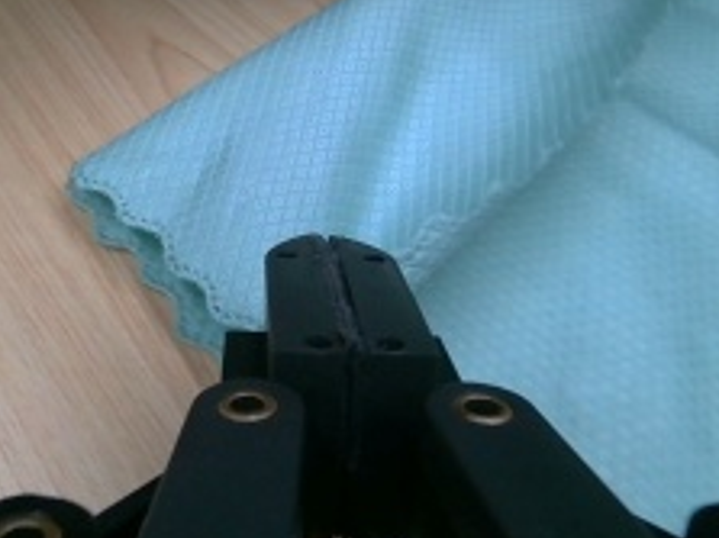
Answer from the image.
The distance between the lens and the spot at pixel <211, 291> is 11.4 cm.
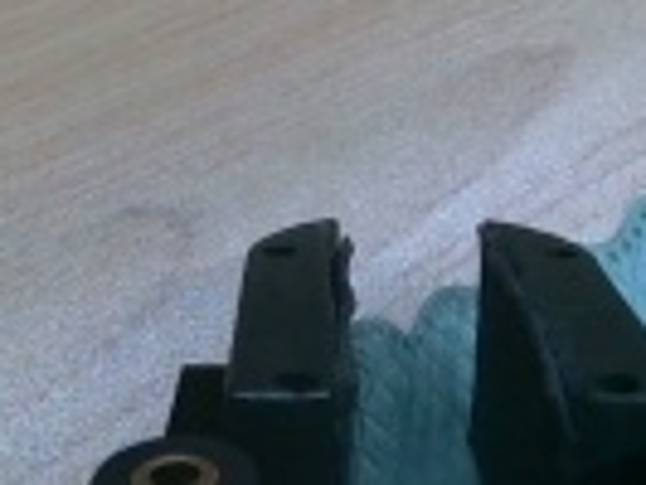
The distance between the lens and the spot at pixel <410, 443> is 9.5 cm.
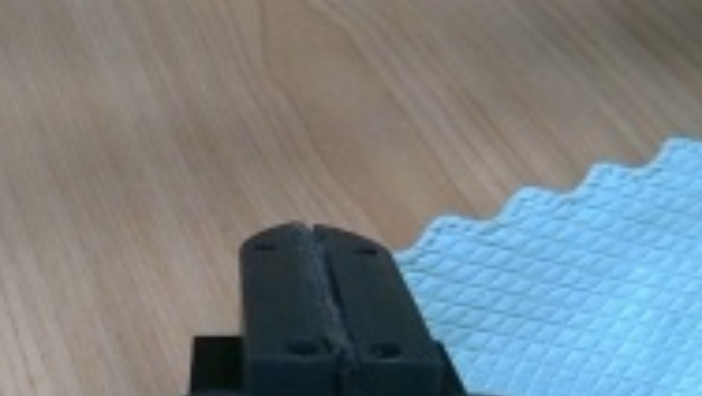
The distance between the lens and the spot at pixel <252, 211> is 15.6 cm.
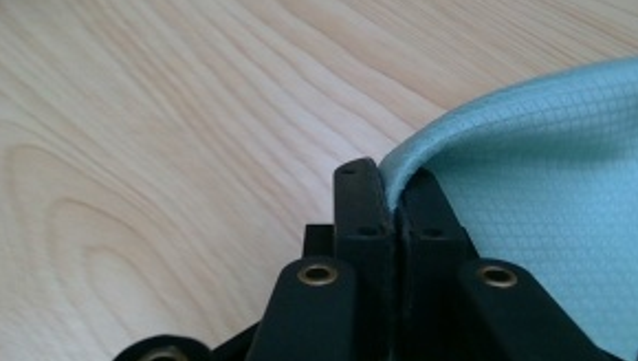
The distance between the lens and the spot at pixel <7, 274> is 13.9 cm.
